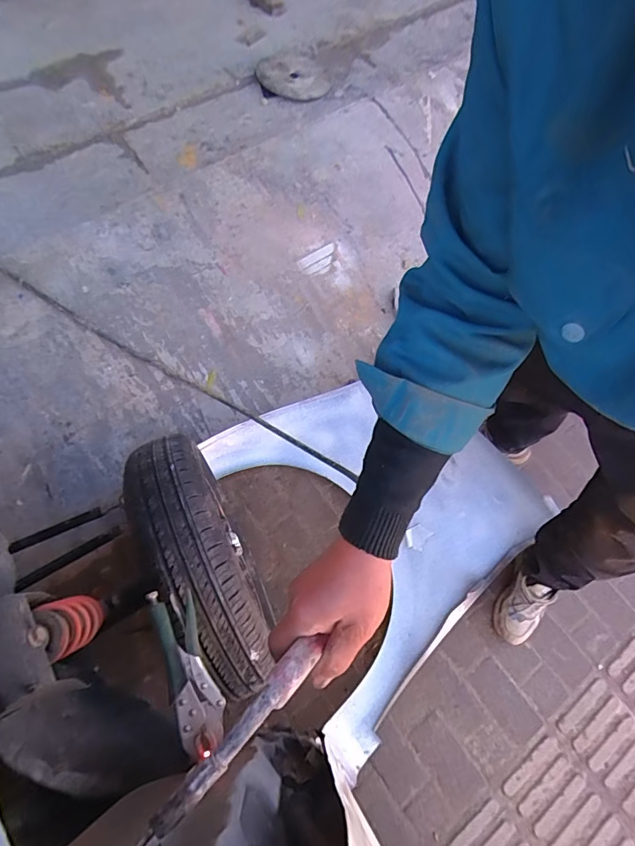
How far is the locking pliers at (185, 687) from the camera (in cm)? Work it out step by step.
Edges: (155, 591), (199, 762)
True size across the view ≈ 23.2 cm
Apparent size = sqrt((199 - 155)^2 + (762 - 591)^2) = 177 px
Focal length ≈ 440 px
Depth = focal length * true size / apparent size = 440 * 23.2 / 177 = 57.7 cm
